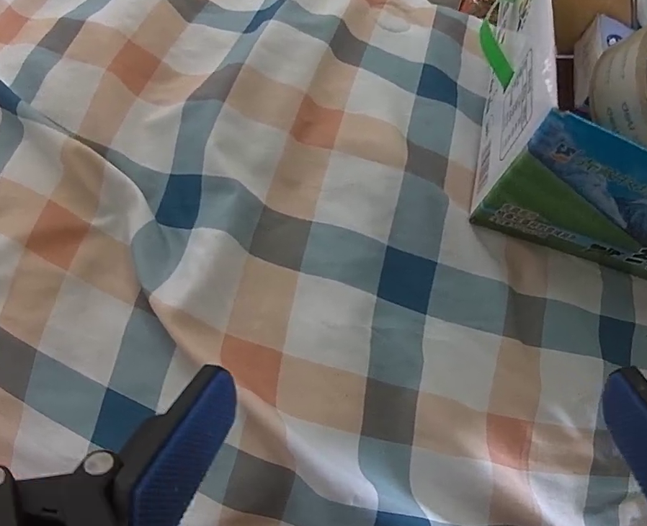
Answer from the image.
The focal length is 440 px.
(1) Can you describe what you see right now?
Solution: I see a wrinkled plaid cloth in blue, peach, grey and white, with an open printed box holding a few items at the upper right and my two gripper fingers at the lower edges.
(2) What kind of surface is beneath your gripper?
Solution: A rumpled checked cloth
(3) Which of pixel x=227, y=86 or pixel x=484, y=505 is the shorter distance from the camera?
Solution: Pixel x=484, y=505.
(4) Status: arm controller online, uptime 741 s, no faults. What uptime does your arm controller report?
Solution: 741 s
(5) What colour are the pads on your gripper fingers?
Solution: The pads on my gripper fingers are blue.
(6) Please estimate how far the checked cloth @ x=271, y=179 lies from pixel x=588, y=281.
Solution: About 18.8 centimetres.
